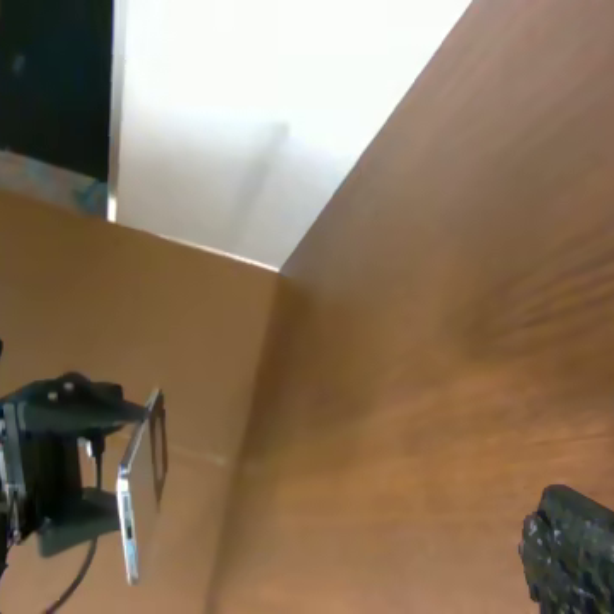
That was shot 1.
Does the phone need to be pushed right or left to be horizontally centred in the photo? right
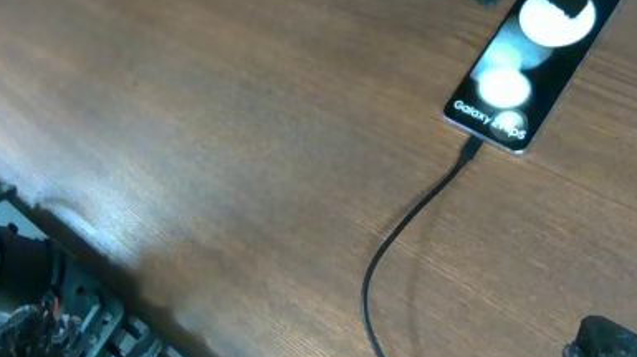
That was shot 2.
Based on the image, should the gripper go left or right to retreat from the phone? left
